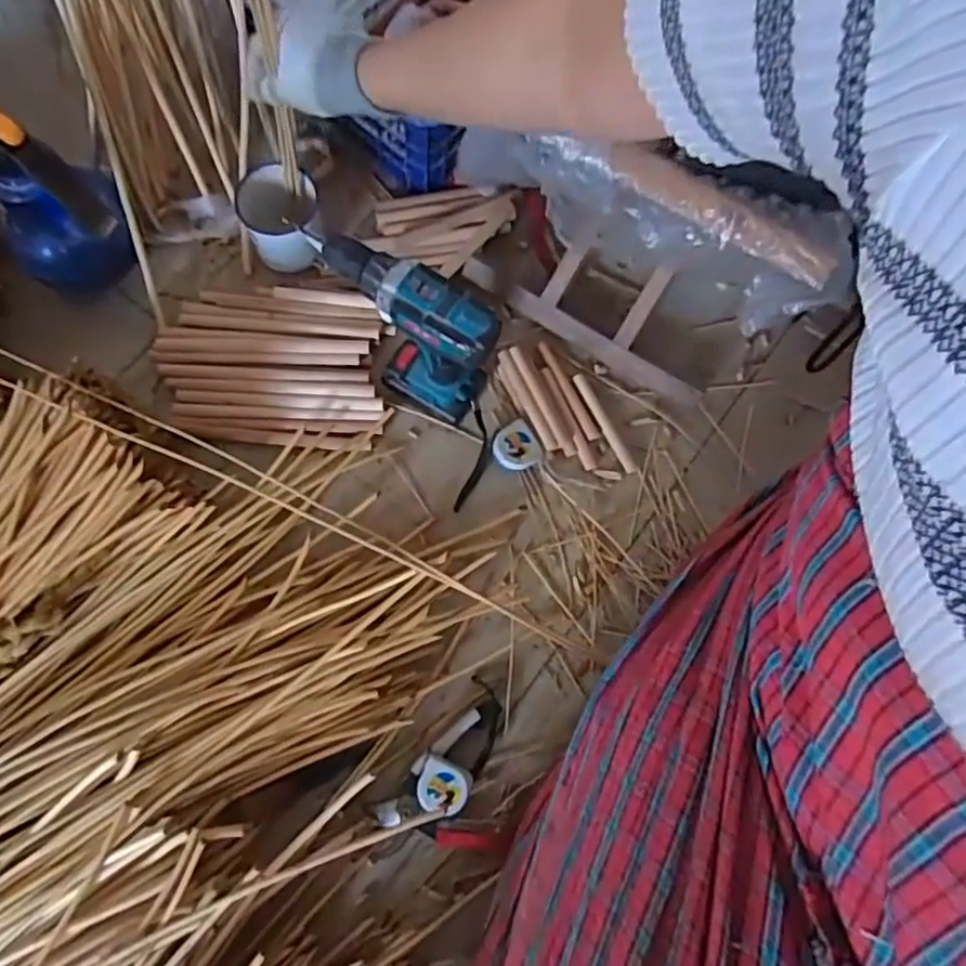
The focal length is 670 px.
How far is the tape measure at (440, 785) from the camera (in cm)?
68.9
